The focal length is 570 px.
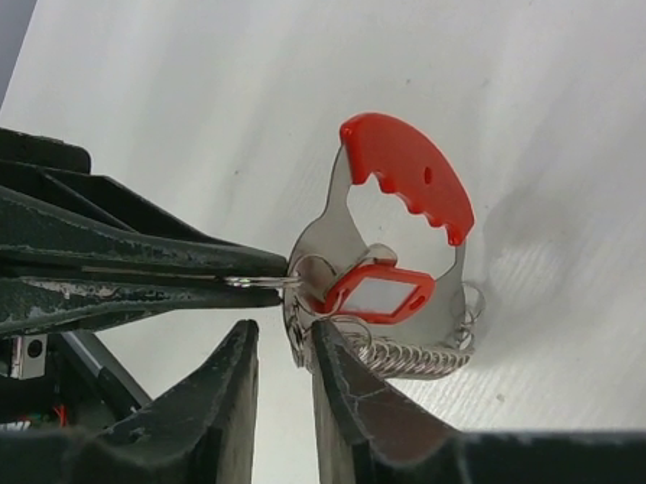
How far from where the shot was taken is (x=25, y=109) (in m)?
0.541

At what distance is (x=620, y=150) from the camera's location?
250mm

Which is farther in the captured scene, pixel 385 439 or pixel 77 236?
pixel 77 236

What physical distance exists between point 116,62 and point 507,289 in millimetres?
365

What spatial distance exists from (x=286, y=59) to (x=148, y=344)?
0.221m

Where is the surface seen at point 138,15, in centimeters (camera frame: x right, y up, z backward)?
(-14.9, 18.3, -45.3)

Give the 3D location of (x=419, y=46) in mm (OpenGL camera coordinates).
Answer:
(51, 104, -309)

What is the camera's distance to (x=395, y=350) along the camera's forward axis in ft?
0.626

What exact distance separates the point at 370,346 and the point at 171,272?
7.0 centimetres

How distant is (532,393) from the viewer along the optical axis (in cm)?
25.6

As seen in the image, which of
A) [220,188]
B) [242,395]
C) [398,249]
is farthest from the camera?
[220,188]

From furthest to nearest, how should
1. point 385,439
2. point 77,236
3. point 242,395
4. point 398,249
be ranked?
point 398,249 → point 77,236 → point 242,395 → point 385,439

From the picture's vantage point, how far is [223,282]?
0.140 metres

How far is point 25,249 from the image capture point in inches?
4.78

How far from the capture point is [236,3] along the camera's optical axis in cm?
39.1

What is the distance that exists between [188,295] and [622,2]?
0.774 ft

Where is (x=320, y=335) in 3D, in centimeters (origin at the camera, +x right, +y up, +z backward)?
(-0.1, -2.1, -12.8)

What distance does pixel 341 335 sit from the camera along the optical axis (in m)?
0.130

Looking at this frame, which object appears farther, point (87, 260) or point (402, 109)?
point (402, 109)

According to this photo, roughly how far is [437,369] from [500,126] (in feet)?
0.408

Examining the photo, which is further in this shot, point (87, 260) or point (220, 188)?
point (220, 188)

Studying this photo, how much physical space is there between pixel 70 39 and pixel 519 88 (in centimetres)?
41.2

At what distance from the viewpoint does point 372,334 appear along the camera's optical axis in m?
0.179
